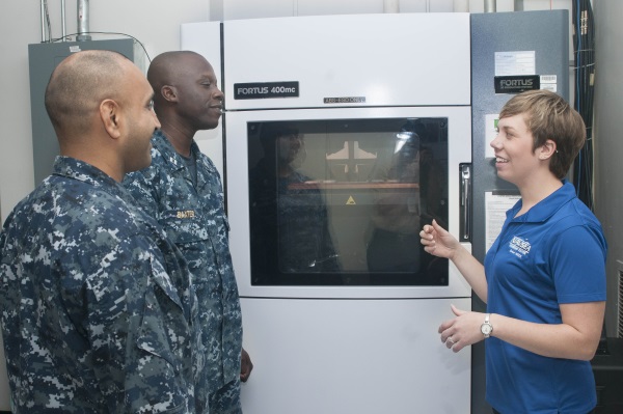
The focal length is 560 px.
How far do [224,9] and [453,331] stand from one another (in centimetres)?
191

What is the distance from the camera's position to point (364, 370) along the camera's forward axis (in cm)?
205

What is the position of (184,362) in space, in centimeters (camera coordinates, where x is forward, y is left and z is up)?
(111, 25, -31)

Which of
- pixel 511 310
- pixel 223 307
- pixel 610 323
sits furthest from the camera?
pixel 610 323

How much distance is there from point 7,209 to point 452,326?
7.61 feet

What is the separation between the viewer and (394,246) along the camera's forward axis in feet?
6.82

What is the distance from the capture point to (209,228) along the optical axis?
1.75 metres

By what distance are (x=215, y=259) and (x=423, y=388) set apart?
35.7 inches

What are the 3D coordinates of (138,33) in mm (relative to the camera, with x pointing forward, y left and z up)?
(2646, 810, 813)

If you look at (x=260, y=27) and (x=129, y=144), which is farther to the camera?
(x=260, y=27)

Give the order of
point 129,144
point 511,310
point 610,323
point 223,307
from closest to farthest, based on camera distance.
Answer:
point 129,144, point 511,310, point 223,307, point 610,323

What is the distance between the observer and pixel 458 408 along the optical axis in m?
2.04

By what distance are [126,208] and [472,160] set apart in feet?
4.55

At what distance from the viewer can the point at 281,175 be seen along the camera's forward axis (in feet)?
6.89

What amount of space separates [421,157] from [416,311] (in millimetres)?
556

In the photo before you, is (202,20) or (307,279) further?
(202,20)

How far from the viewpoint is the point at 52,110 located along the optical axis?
1.02m

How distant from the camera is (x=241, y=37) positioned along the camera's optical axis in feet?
6.71

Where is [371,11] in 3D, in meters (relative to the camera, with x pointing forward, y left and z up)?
(2.58, -0.27, 0.89)

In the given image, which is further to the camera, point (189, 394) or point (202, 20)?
point (202, 20)

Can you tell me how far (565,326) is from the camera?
1320 mm

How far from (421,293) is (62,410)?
1342mm

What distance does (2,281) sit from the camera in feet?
3.33
